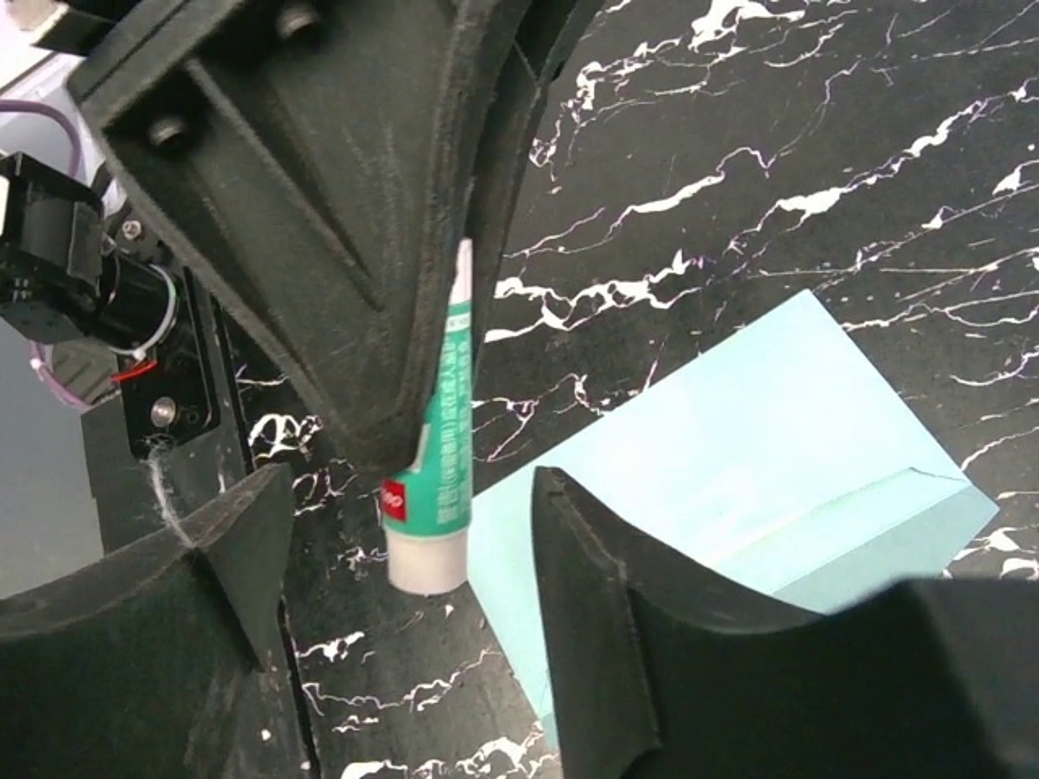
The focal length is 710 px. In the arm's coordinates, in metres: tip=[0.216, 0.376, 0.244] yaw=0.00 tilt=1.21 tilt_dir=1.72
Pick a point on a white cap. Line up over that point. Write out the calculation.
White cap: pixel (426, 560)
Where the gripper would land: (407, 480)
Gap right in the image ≈ 0.003 m
Gap up in the image ≈ -0.017 m
Image right, in the arm's axes = (cos(yaw), sin(yaw)) = (cos(0.00), sin(0.00)) = (1.000, 0.000)
Image up, in the arm's axes = (-sin(yaw), cos(yaw)) = (0.000, 1.000)
Move = gap right × image right + gap up × image up = 0.003 × (1.000, 0.000) + (-0.017) × (0.000, 1.000) = (0.003, -0.017) m
New position = tip + move = (0.216, 0.376) + (0.003, -0.017) = (0.219, 0.359) m
Length of the move = √(0.003² + (-0.017)²) = 0.017 m
Lined up before moving (within 0.02 m)? 0.017 < 0.02, so yes
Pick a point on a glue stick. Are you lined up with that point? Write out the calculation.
Glue stick: pixel (426, 495)
Where the gripper would land: (407, 480)
Gap right in the image ≈ 0.006 m
Gap up in the image ≈ -0.005 m
Image right, in the arm's axes = (cos(yaw), sin(yaw)) = (cos(0.00), sin(0.00)) = (1.000, 0.000)
Image up, in the arm's axes = (-sin(yaw), cos(yaw)) = (0.000, 1.000)
Move = gap right × image right + gap up × image up = 0.006 × (1.000, 0.000) + (-0.005) × (0.000, 1.000) = (0.006, -0.005) m
New position = tip + move = (0.216, 0.376) + (0.006, -0.005) = (0.222, 0.371) m
Length of the move = √(0.006² + (-0.005)²) = 0.008 m
Lined up (within 0.02 m)? 0.008 < 0.02, so yes
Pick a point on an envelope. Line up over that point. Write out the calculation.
Envelope: pixel (765, 461)
Where the gripper would land: (407, 480)
Gap right in the image ≈ 0.083 m
Gap up in the image ≈ 0.040 m
Image right, in the arm's axes = (cos(yaw), sin(yaw)) = (cos(0.00), sin(0.00)) = (1.000, 0.000)
Image up, in the arm's axes = (-sin(yaw), cos(yaw)) = (0.000, 1.000)
Move = gap right × image right + gap up × image up = 0.083 × (1.000, 0.000) + 0.040 × (0.000, 1.000) = (0.083, 0.040) m
New position = tip + move = (0.216, 0.376) + (0.083, 0.040) = (0.299, 0.416) m
Length of the move = √(0.083² + 0.040²) = 0.092 m
Lined up before moving (within 0.02 m)? 0.092 ≥ 0.02, so no
